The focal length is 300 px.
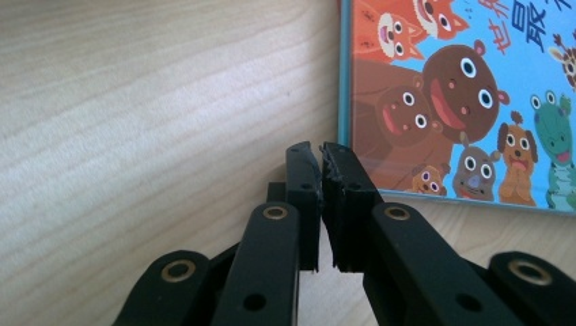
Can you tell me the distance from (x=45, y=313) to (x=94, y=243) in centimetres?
2.0

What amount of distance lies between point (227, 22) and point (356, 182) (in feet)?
0.262

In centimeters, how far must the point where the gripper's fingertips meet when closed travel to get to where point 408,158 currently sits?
4.3

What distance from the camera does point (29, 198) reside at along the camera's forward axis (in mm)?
81

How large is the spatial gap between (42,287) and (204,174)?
5.3 centimetres

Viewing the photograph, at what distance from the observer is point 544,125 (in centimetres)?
16.2

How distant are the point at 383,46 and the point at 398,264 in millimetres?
106

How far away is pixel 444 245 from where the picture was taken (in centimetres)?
6.1

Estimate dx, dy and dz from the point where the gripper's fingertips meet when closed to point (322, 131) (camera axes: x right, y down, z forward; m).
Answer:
(0.004, -0.015, 0.009)

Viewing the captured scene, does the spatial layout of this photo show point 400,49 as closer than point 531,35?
Yes

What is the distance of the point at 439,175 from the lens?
0.444ft

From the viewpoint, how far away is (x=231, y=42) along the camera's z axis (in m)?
0.112

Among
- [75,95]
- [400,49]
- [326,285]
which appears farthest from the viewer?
[400,49]

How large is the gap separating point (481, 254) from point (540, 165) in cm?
6.2

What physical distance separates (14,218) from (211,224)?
0.173 feet

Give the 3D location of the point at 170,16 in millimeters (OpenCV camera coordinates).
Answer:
(-42, -52, 105)

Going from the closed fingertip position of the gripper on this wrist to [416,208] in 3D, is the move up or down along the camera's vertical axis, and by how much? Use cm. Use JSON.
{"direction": "down", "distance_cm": 1.8}

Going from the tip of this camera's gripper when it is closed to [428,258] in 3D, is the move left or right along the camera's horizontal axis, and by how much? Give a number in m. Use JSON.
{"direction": "right", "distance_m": 0.018}

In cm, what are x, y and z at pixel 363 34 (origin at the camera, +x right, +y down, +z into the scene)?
(3.3, -5.7, 13.1)

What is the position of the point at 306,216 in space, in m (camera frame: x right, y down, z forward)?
(0.005, 0.014, 0.079)

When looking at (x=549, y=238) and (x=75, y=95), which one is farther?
(x=549, y=238)

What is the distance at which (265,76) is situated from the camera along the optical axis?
0.378ft

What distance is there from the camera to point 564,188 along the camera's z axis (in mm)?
164

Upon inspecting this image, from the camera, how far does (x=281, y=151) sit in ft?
0.369

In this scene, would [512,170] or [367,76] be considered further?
[512,170]

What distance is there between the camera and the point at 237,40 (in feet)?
0.371

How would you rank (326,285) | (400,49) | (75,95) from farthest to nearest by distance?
(400,49) > (326,285) > (75,95)
